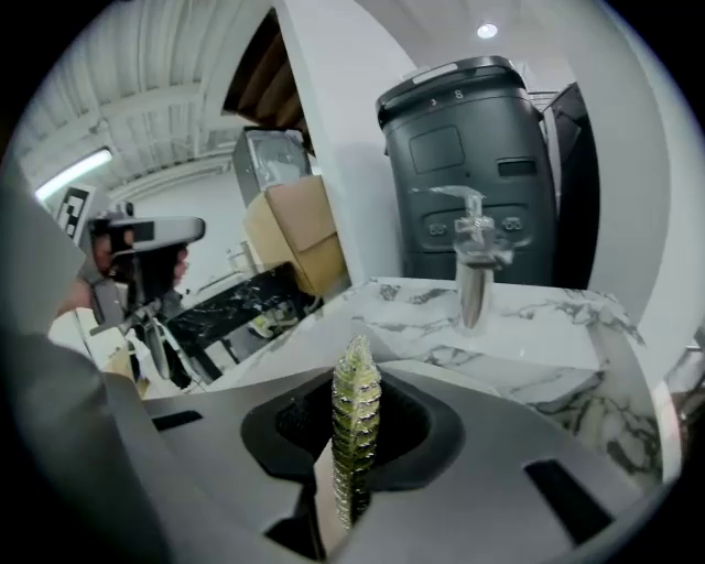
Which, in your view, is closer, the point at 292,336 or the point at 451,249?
the point at 292,336

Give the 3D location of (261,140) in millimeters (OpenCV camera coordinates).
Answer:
(-829, -1267, 1091)

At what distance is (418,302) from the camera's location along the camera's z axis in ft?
0.96

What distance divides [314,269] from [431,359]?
59.2cm

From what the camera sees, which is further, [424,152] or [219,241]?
[219,241]

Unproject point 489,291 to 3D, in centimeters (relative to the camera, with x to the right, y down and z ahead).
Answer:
(15.9, 0.9, 16.7)

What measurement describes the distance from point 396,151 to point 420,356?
64.3cm

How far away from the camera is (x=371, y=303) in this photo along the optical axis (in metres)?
0.35

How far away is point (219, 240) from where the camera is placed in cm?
251.1

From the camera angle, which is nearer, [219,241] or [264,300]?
[264,300]

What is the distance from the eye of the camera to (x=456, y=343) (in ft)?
0.63

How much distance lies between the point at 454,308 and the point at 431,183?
1.432ft

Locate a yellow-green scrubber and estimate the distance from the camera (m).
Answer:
(355, 410), 0.071 m

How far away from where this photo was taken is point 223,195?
2430 millimetres

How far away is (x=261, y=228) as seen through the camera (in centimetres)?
68.7

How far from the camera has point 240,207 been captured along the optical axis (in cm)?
269.6

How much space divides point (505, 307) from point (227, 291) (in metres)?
0.74

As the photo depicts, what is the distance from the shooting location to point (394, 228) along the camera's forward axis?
899 mm

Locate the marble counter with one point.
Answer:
(528, 326)
